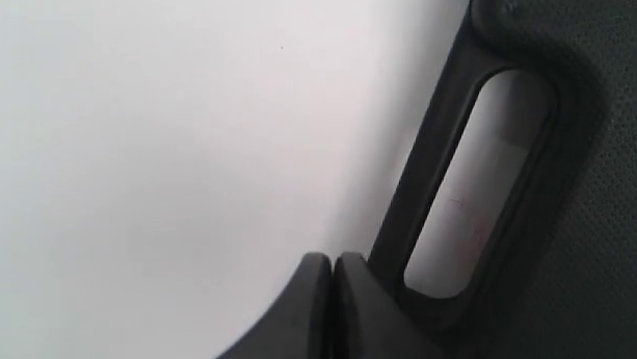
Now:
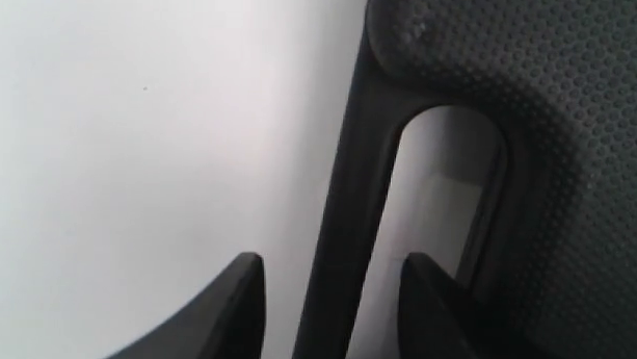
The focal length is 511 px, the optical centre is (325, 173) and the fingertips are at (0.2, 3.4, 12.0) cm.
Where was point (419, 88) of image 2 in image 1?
[502, 50]
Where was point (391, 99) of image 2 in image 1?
[479, 58]
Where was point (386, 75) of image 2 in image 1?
[480, 37]
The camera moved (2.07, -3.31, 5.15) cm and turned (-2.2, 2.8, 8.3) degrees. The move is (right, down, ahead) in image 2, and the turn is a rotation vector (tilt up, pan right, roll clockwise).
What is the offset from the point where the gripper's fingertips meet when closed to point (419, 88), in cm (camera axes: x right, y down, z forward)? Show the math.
Same point in image 1: (502, 50)
Lens distortion: small
With the camera's turn undone = (502, 50) rotated by (2.2, -2.8, -8.3) degrees = (456, 9)
Shift in y = 9 - 88 = -79 px
Pixels from centre = 9 - 173 = -164 px
Depth = (focal length * move down - pixels from centre * move ahead) / shift = (511 * (-3.31) - (-164) * 5.15) / (-79) = (-1691.41 - (-844.6)) / (-79) = -846.81 / (-79) = 10.7 cm
Right of the camera = (x - centre x) * depth / focal length = (419 - 325) * 10.7 / 511 = 2.0 cm
Down from the camera = (y - centre y) * depth / focal length = (88 - 173) * 10.7 / 511 = -1.8 cm
Offset = (right, down, depth) - fingertips = (2.0, -1.8, 10.7) - (0.2, 3.4, 12.0) = (1.8, -5.2, -1.3) cm
Between the fingers? no
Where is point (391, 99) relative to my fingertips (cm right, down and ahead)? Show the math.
Same point in image 1: (479, 58)
Lens distortion: small
With the camera's turn undone = (479, 58) rotated by (2.2, -2.8, -8.3) degrees = (434, 20)
Shift in y = 20 - 99 = -79 px
Pixels from centre = 20 - 173 = -153 px
Depth = (focal length * move down - pixels from centre * move ahead) / shift = (511 * (-3.31) - (-153) * 5.15) / (-79) = (-1691.41 - (-787.95)) / (-79) = -903.46 / (-79) = 11.4 cm
Right of the camera = (x - centre x) * depth / focal length = (391 - 325) * 11.4 / 511 = 1.5 cm
Down from the camera = (y - centre y) * depth / focal length = (99 - 173) * 11.4 / 511 = -1.7 cm
Offset = (right, down, depth) - fingertips = (1.5, -1.7, 11.4) - (0.2, 3.4, 12.0) = (1.3, -5.1, -0.6) cm
Between the fingers? no
